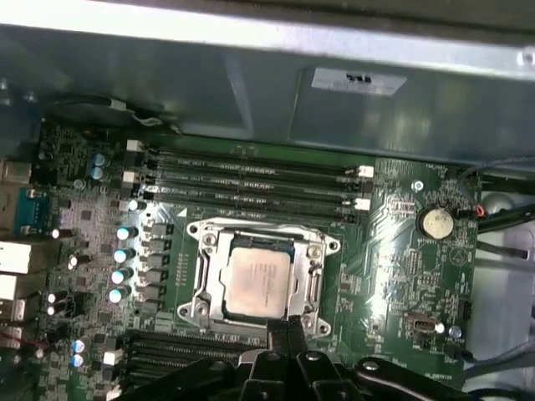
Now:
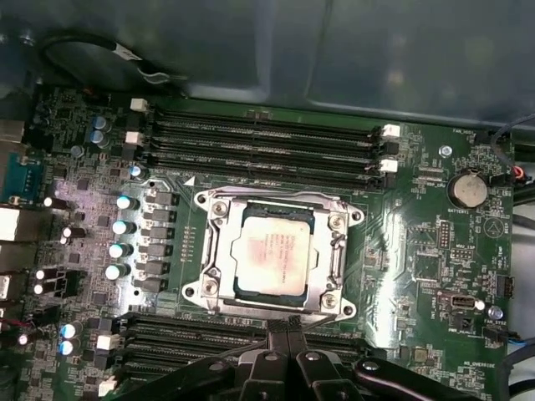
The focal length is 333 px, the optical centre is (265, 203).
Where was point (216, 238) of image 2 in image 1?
[206, 265]
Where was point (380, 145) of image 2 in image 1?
[356, 183]
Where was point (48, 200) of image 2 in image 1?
[56, 232]
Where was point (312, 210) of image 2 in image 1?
[292, 241]
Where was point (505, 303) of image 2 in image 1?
[463, 324]
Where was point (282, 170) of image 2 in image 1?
[266, 203]
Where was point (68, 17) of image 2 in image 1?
[68, 86]
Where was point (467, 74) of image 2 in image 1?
[430, 134]
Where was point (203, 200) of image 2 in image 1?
[195, 230]
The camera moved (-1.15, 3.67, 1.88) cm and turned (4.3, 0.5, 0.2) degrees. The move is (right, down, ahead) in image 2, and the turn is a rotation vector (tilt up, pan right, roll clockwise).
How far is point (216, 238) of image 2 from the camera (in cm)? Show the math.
In image 1: (206, 265)
Lens distortion: small
Without the rotation = (206, 265) rotated by (-4.3, -0.5, -0.2) degrees = (202, 292)
Shift in y = 292 - 238 = 54 px
Pixels from centre = 292 - 203 = 89 px
Depth = (focal length * move down - pixels from centre * move ahead) / shift = (333 * 3.67 - 89 * 1.88) / 54 = (1222.11 - 167.32) / 54 = 1054.79 / 54 = 19.5 cm
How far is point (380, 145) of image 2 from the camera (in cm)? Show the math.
In image 1: (356, 183)
Lens distortion: small
Without the rotation = (356, 183) rotated by (-4.3, -0.5, -0.2) degrees = (353, 208)
Shift in y = 208 - 145 = 63 px
Pixels from centre = 208 - 203 = 5 px
Depth = (focal length * move down - pixels from centre * move ahead) / shift = (333 * 3.67 - 5 * 1.88) / 63 = (1222.11 - 9.4) / 63 = 1212.71 / 63 = 19.2 cm
